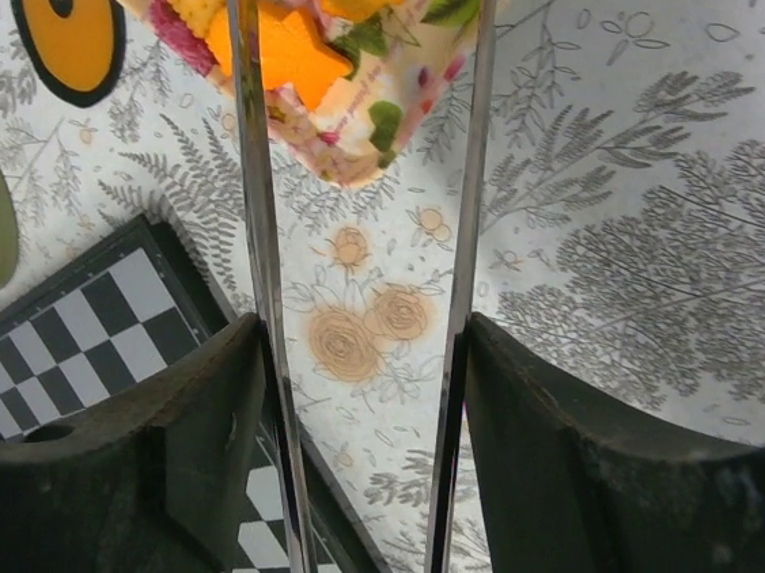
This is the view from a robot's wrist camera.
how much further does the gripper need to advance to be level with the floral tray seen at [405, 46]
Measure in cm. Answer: Still 12.4 centimetres.
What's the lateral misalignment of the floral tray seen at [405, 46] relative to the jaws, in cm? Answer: Best guess: 1.6 centimetres right.
